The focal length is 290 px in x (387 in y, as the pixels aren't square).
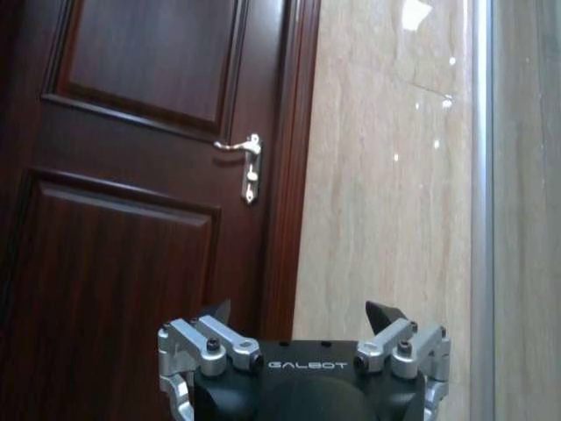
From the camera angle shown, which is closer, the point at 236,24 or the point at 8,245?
the point at 8,245

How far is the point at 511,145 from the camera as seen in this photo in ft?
2.878

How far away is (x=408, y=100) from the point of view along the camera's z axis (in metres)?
0.811

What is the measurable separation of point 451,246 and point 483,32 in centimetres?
52.8

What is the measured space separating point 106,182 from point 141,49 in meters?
0.281

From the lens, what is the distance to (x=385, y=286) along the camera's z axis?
0.720 metres

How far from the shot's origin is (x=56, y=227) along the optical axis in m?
0.658

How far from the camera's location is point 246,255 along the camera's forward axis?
749mm

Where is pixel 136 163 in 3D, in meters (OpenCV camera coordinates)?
(-0.372, -0.094, 0.714)

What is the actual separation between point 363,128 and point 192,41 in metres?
0.502

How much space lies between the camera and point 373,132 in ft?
2.526

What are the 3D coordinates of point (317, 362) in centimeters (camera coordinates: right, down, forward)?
(1.5, 5.0, 12.8)

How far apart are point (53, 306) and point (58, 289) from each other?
1.12 inches

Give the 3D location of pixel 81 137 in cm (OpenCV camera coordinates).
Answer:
(-49.5, -13.9, 69.2)

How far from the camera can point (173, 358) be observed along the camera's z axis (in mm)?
159

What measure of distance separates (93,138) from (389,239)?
76.7cm

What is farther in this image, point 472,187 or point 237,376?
point 472,187

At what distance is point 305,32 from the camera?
74.3 centimetres

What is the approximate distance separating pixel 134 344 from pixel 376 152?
0.702 metres

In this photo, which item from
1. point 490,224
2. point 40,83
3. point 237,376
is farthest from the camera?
point 490,224

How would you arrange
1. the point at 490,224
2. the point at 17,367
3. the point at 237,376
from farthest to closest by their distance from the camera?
1. the point at 490,224
2. the point at 17,367
3. the point at 237,376

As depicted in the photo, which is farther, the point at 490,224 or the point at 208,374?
the point at 490,224

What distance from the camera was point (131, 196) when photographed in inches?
27.66
